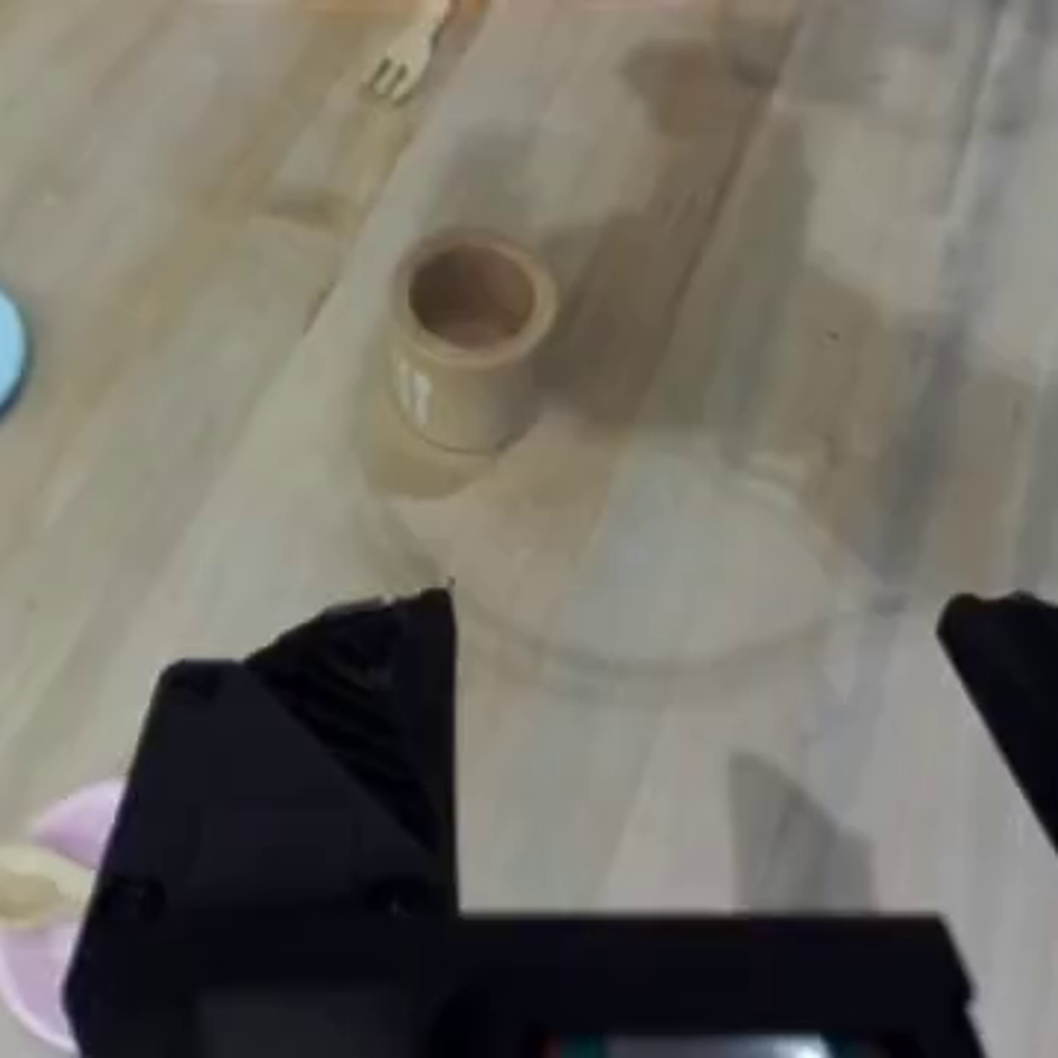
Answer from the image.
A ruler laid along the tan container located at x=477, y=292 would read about 7.7 centimetres.
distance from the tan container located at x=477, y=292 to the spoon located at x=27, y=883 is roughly 24.5 centimetres
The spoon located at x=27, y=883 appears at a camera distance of 32.1 centimetres.
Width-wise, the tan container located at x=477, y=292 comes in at 5.0 centimetres.
